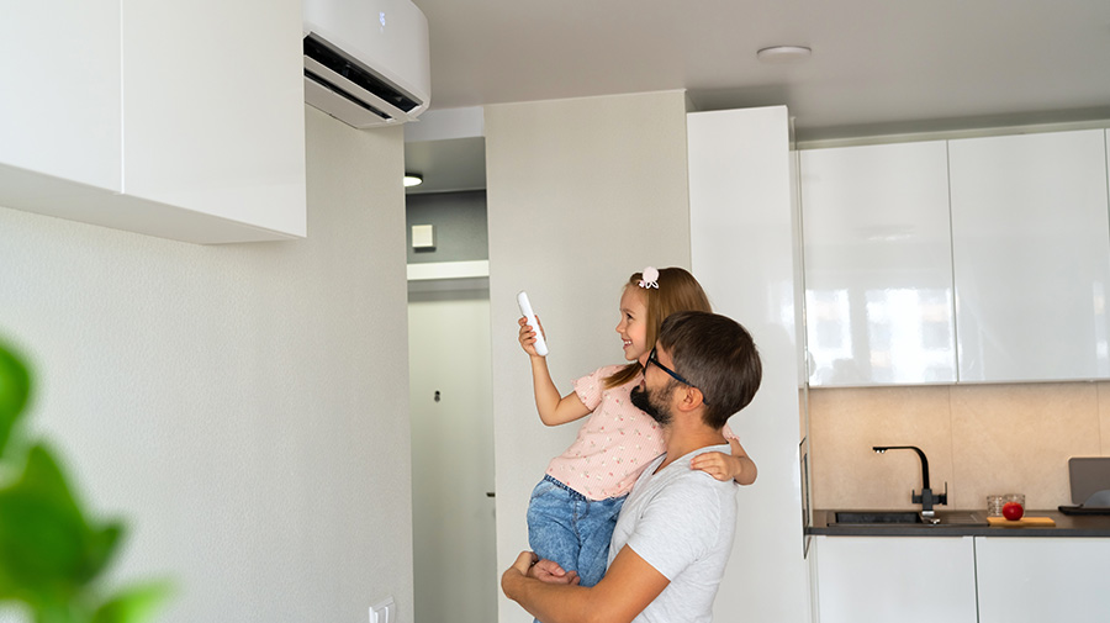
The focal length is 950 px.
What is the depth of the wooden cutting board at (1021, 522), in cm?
380.8
